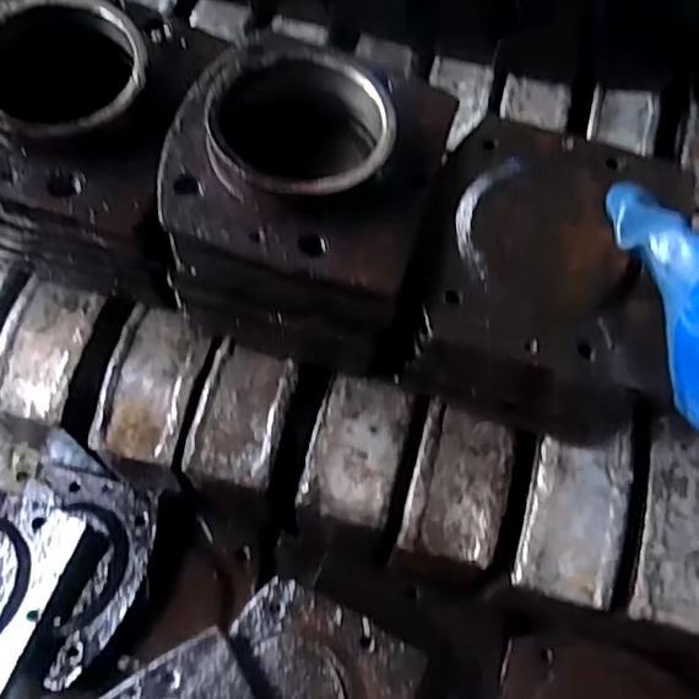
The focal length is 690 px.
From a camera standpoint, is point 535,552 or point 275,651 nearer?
point 535,552

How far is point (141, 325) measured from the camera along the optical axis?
19.47 inches

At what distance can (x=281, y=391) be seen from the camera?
0.468 m

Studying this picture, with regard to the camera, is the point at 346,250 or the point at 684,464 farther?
the point at 684,464

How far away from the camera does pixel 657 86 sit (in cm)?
59.0

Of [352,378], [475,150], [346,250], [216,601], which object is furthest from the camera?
[216,601]

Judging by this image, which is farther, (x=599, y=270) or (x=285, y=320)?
(x=285, y=320)

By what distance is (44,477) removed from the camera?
24.10 inches

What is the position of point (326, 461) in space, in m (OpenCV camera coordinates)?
(-0.015, 0.074, 0.456)

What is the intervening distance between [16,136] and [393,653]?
1.371ft

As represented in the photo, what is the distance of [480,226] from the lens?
39.4cm

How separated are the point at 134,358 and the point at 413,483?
0.211 m

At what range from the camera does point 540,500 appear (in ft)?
1.442

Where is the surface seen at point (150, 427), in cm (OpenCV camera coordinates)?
(-13.5, 5.3, 47.1)

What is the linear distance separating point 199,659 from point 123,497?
15.6 centimetres

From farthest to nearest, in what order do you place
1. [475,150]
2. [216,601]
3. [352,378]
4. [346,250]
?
1. [216,601]
2. [352,378]
3. [475,150]
4. [346,250]

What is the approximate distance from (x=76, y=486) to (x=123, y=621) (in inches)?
5.04

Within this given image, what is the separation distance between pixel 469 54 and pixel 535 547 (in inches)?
16.87

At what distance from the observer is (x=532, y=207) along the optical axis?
39.9cm

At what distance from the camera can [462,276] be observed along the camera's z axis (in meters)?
0.381

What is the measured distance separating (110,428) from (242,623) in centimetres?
18.0

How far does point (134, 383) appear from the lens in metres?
0.478

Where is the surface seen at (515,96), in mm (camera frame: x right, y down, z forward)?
(145, -222, 606)
